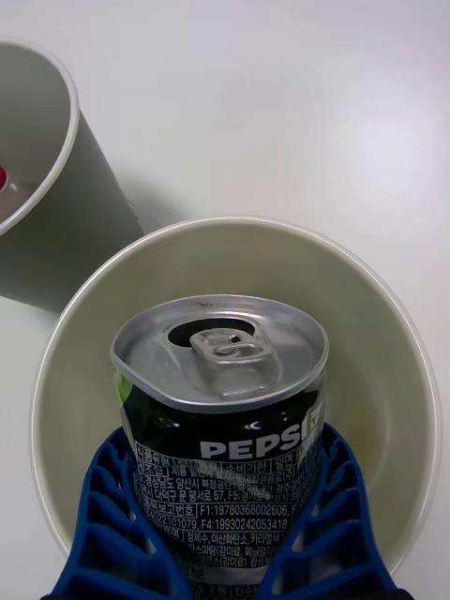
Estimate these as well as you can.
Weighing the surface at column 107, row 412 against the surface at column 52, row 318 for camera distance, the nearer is the surface at column 107, row 412.
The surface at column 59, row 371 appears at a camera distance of 21 centimeters.
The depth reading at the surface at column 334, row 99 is 51 centimeters.
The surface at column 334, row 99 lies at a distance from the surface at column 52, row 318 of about 48 centimeters.
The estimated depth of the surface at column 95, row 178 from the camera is 30 centimeters.
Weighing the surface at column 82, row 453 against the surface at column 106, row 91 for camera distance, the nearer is the surface at column 82, row 453.
